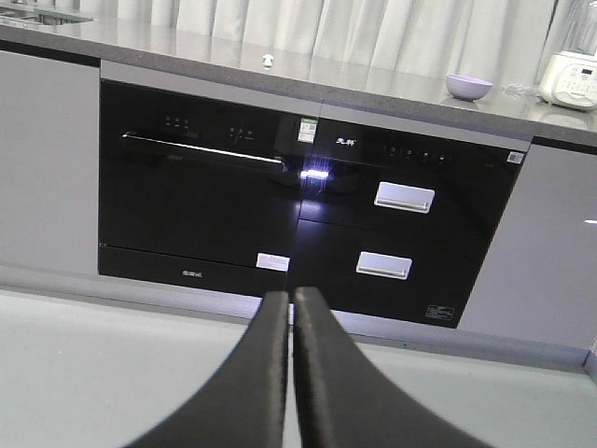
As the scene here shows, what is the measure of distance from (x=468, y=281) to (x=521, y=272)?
0.159 meters

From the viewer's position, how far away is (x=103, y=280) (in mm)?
1476

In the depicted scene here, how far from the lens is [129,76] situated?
120.2 centimetres

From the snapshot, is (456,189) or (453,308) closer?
(456,189)

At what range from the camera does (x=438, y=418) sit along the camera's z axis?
0.066 m

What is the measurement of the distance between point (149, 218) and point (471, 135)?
0.936m

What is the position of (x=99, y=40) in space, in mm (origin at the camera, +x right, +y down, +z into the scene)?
(-475, -418, 1189)

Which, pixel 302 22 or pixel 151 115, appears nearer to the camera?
pixel 151 115

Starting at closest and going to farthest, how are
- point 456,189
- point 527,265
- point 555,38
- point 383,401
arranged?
point 383,401, point 456,189, point 527,265, point 555,38

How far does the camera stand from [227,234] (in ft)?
4.575

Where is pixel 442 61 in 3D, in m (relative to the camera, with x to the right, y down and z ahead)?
(0.594, -0.549, 1.780)

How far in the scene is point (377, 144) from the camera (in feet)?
4.179

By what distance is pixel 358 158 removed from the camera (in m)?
1.292

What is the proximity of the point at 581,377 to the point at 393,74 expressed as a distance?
48.01 inches

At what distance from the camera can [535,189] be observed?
1318mm

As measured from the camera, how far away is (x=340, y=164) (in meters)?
1.300

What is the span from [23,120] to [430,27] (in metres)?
1.398

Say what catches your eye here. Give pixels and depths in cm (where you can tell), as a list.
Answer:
- small lavender bowl (468,86): 130.4 cm
- grey counter (187,51)
- pale spoon (268,61)
